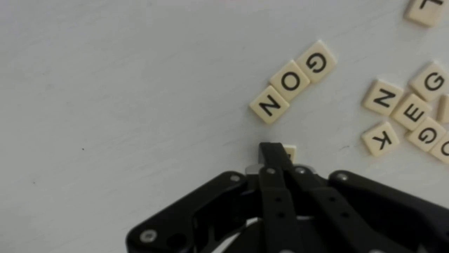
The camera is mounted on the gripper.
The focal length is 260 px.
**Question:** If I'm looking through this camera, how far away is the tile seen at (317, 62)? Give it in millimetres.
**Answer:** 155 mm.

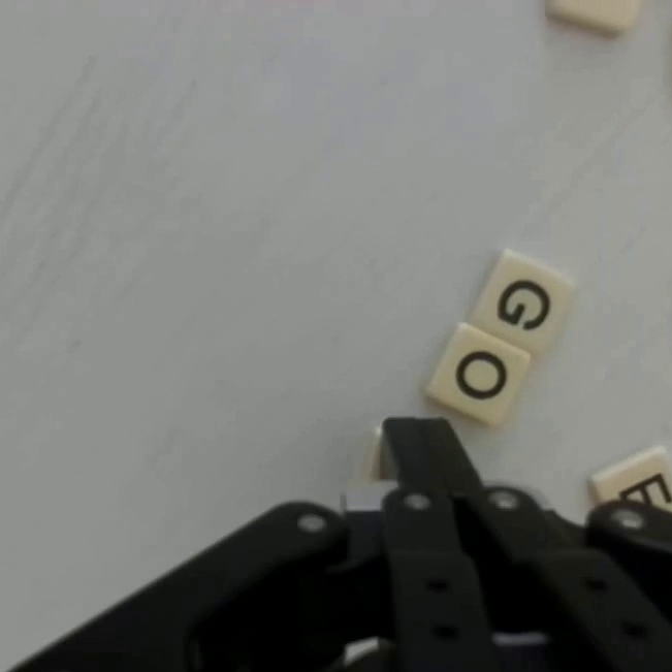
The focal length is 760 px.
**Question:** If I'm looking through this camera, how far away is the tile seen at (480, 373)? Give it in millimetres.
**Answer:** 175 mm.

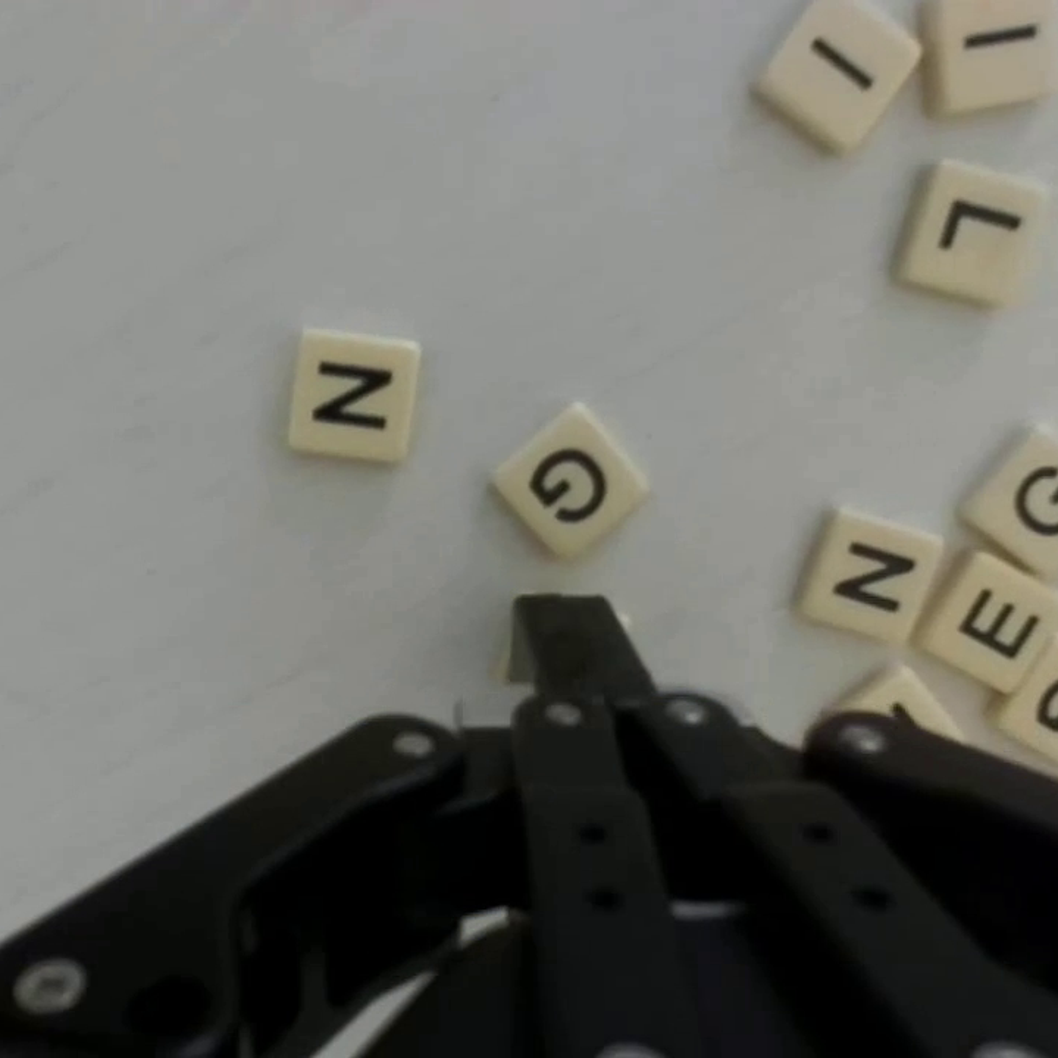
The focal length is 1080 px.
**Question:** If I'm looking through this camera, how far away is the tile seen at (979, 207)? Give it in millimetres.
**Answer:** 165 mm.

